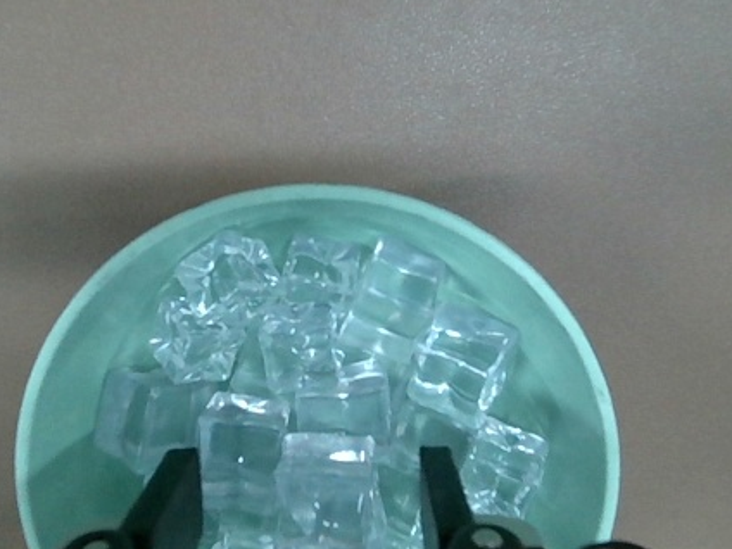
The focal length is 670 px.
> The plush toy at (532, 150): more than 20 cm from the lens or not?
The camera can't see the plush toy from here.
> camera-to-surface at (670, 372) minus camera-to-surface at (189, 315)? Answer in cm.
by 3.1 cm
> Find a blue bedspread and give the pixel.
I don't see the blue bedspread anywhere in the frame.
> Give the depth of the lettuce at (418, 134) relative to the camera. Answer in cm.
I don't see any lettuce in this image.
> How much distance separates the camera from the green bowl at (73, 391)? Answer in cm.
I'd say 15.9 cm.
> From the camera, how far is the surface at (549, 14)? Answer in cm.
Around 18.1 cm.
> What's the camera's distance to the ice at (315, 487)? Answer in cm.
About 18.2 cm from the camera.
